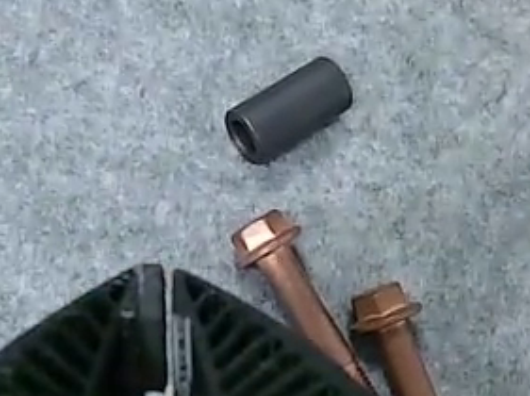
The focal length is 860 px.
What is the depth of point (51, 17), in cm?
25.2
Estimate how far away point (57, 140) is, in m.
0.239
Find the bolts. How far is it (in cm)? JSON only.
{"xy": [300, 293], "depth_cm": 21.6}
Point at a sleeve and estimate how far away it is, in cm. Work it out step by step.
Pixel: (287, 108)
Edge pixels: (234, 145), (347, 77)
Size in pixels = √((347 - 234)² + (145 - 77)²) = 132 px
Real size ≈ 3.7 cm
Distance from the camera = focal length · real size / size in pixels = 860 · 3.7 / 132 = 24.1 cm
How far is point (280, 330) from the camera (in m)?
0.112
